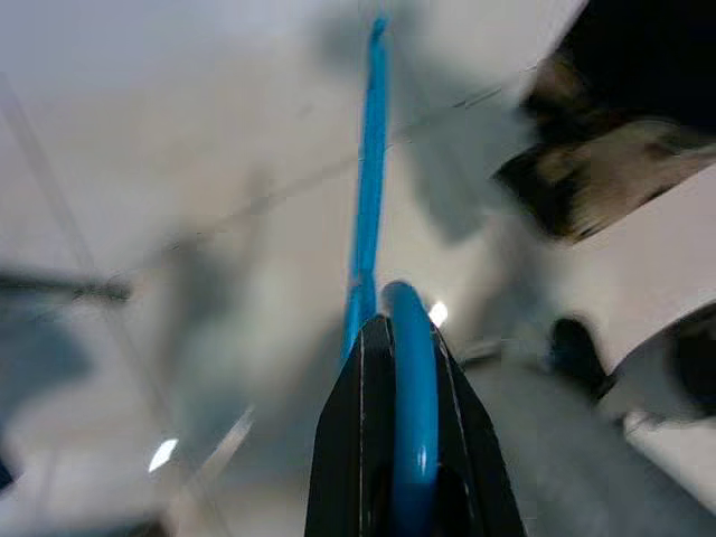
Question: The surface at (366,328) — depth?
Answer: 9.7 cm

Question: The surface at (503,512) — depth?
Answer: 6.6 cm

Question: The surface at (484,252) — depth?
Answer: 65.3 cm

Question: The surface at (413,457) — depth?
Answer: 6.5 cm

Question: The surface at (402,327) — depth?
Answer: 8.3 cm

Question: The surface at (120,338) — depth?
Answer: 67.7 cm

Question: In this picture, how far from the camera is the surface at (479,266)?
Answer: 65.1 cm

